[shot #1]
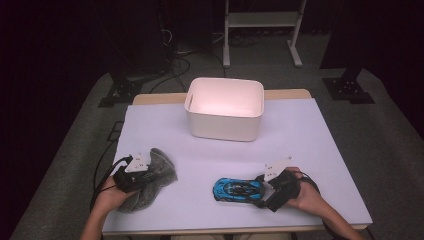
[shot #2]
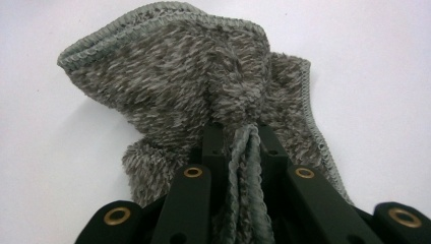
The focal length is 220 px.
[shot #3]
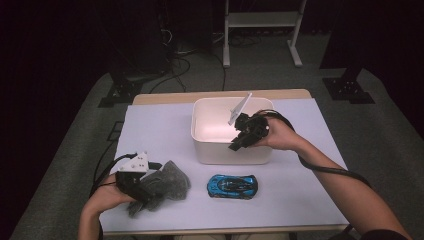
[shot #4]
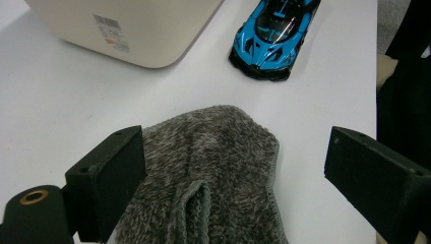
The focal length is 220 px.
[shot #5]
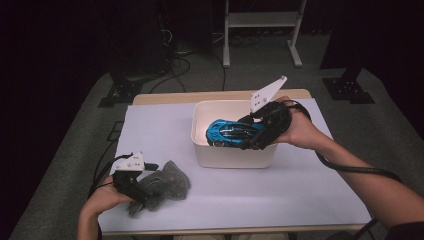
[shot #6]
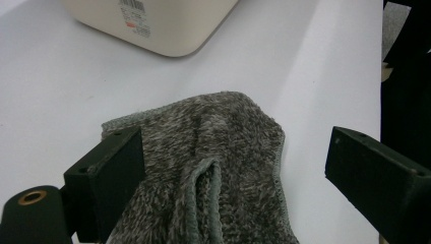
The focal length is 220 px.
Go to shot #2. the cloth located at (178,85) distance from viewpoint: 3.6 inches
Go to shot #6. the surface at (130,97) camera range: 8.1 inches
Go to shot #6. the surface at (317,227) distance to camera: 6.1 inches
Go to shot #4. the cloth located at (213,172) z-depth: 4.9 inches
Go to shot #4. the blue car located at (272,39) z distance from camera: 8.9 inches
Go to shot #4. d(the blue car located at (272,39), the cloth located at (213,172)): 6.5 inches
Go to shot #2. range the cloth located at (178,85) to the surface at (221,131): 1.0 inches
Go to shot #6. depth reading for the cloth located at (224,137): 5.0 inches
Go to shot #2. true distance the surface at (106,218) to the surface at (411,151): 5.6 inches
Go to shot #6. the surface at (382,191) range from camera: 2.8 inches
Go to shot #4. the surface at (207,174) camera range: 4.8 inches
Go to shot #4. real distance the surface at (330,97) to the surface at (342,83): 1.0 inches
